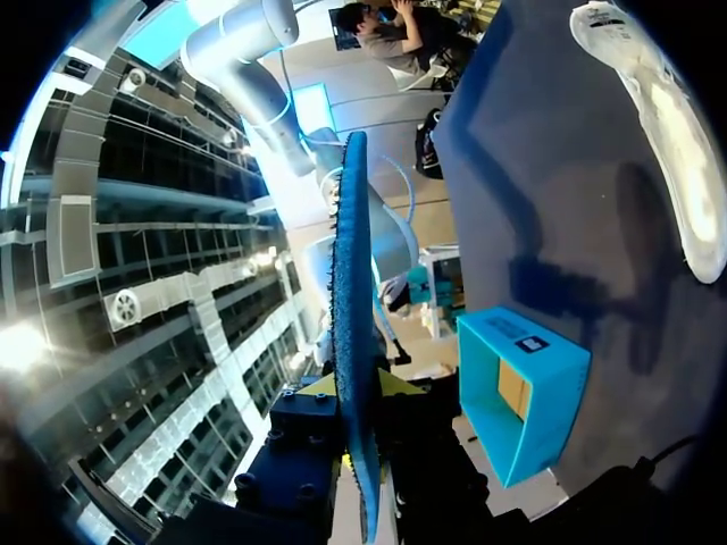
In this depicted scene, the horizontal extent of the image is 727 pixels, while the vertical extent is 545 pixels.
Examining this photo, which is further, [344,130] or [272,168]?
[344,130]

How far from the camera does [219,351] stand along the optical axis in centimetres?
419.0

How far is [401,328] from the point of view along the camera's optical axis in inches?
100.18

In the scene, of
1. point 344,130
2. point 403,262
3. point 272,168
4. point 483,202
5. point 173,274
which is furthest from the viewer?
point 173,274

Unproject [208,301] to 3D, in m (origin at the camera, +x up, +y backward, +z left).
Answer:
(-0.477, -4.226, 3.158)

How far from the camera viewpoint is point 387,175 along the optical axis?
6.721 feet

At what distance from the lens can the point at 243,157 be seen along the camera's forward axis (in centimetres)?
559.3

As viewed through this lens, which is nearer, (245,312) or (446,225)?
(446,225)

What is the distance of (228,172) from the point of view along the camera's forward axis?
5.129m

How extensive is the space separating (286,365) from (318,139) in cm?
684.8

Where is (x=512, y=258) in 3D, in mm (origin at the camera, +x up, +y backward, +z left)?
(48, -498, -366)

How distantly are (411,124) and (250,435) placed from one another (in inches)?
252.70

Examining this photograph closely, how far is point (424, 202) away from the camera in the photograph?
213.7 centimetres

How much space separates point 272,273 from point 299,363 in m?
2.839

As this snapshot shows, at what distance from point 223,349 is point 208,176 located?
13.053ft

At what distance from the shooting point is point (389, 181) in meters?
2.071

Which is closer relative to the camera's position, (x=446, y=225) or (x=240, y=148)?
(x=446, y=225)

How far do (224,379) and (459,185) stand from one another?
524.8cm

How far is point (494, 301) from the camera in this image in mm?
636

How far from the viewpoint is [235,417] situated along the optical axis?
13.530ft

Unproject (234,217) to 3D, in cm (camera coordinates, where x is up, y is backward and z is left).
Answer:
(159.0, -551.4, 331.4)

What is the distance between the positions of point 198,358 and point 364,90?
5.299 metres

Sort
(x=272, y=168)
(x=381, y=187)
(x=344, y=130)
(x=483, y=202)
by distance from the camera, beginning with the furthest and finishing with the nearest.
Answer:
1. (x=381, y=187)
2. (x=344, y=130)
3. (x=272, y=168)
4. (x=483, y=202)
